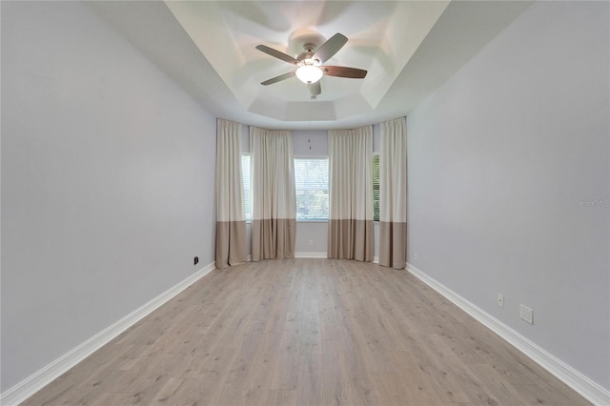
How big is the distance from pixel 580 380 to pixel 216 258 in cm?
418

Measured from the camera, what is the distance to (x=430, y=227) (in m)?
3.32

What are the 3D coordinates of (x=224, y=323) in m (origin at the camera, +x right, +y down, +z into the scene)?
(-0.78, 1.17, 2.27)

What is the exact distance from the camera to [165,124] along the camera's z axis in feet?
9.01

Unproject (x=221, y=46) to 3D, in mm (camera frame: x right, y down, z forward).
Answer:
(-916, -1723, 2564)

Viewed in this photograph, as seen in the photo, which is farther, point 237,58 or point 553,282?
point 237,58

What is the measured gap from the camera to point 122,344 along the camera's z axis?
1934mm

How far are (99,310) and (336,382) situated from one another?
6.43 feet

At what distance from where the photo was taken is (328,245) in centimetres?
477

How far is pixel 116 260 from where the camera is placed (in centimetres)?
209

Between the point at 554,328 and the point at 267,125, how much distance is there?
14.6 ft

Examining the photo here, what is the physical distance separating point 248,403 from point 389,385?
34.7 inches

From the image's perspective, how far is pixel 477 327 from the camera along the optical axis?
7.16ft

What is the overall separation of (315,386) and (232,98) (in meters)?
3.42

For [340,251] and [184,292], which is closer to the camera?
[184,292]

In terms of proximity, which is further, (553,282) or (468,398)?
(553,282)

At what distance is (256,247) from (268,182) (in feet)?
4.27

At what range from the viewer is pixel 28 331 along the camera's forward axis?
4.73 ft

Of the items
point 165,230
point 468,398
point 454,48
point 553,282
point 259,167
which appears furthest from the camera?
point 259,167

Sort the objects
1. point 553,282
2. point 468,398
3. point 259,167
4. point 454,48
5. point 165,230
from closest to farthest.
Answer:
1. point 468,398
2. point 553,282
3. point 454,48
4. point 165,230
5. point 259,167

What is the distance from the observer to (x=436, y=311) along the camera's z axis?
251cm

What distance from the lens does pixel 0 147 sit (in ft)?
4.31

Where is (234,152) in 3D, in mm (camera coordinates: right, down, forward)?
(-1284, -917, 4277)
